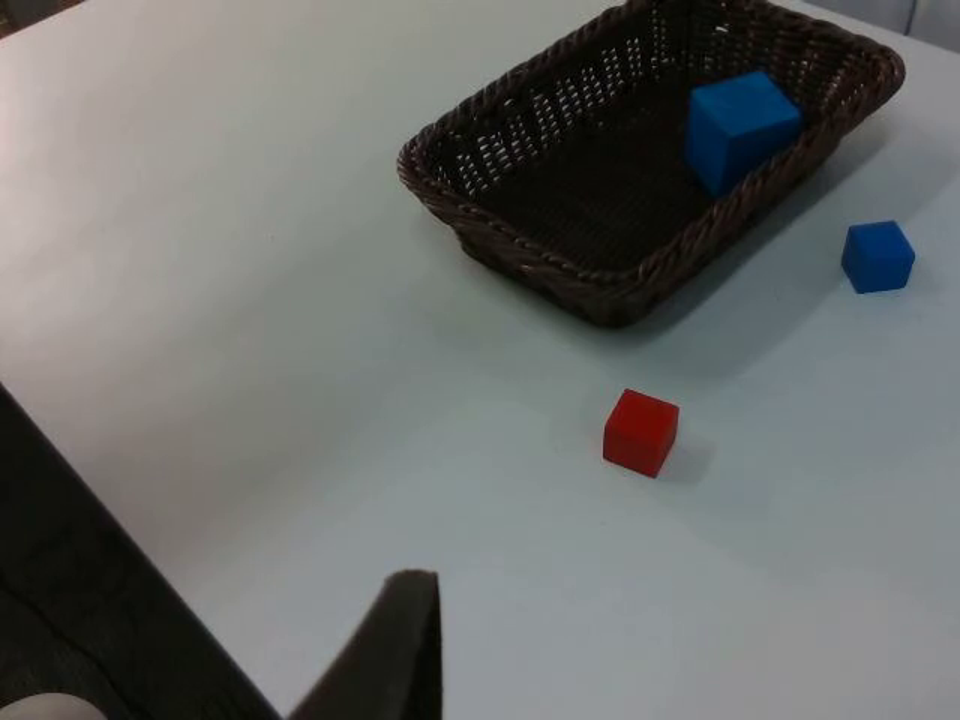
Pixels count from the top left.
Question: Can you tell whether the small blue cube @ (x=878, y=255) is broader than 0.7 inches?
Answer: yes

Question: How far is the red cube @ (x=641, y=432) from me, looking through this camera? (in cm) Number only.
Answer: 45.1

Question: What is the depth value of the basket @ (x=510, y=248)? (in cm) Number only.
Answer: 49.8

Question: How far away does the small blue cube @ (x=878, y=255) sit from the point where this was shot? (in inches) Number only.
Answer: 20.5

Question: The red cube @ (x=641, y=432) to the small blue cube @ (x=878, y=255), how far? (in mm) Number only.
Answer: 188

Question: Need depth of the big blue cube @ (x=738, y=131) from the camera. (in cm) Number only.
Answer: 54.5

